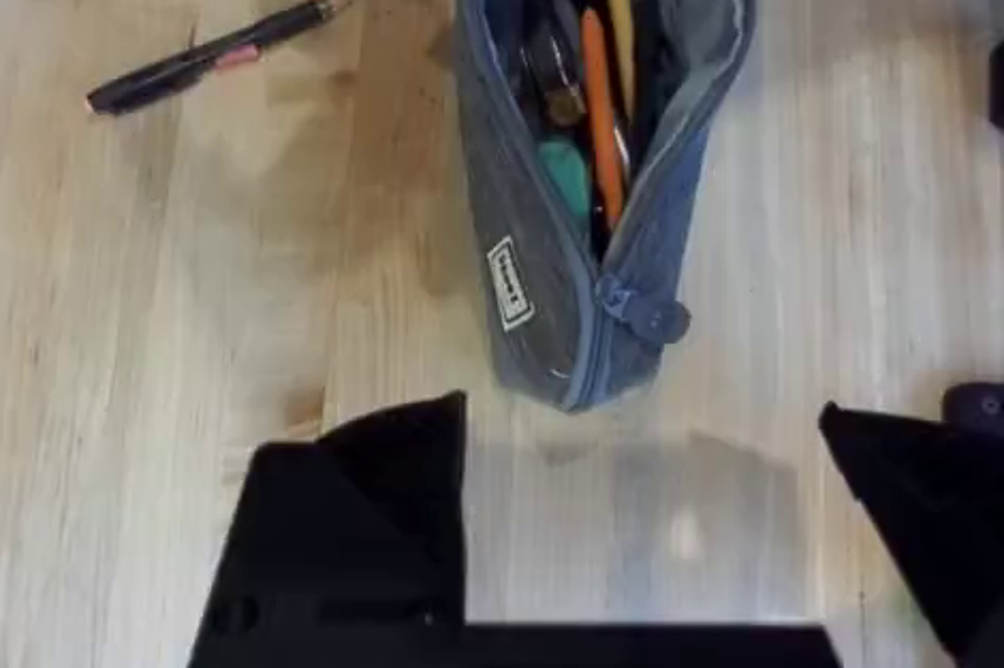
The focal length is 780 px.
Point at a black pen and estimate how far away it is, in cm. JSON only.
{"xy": [212, 56], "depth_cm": 40.9}
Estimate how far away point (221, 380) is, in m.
0.379
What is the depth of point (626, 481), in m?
0.361
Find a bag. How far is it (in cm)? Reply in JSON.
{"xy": [594, 173], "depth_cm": 35.5}
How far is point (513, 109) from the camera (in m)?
0.311
